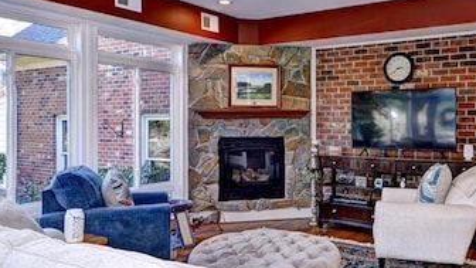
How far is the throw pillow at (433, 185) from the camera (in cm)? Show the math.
Edge pixels: (436, 163), (436, 203)
Actual span ≈ 31.0 cm
Apparent span = 203 - 163 = 40 px
Focal length ≈ 450 px
Distance from the camera = focal length · actual span / apparent span = 450 · 31.0 / 40 = 348.8 cm
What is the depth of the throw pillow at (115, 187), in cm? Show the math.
Edge pixels: (114, 168), (114, 207)
Actual span ≈ 31.6 cm
Apparent span = 207 - 168 = 39 px
Distance from the camera = focal length · actual span / apparent span = 450 · 31.6 / 39 = 364.6 cm
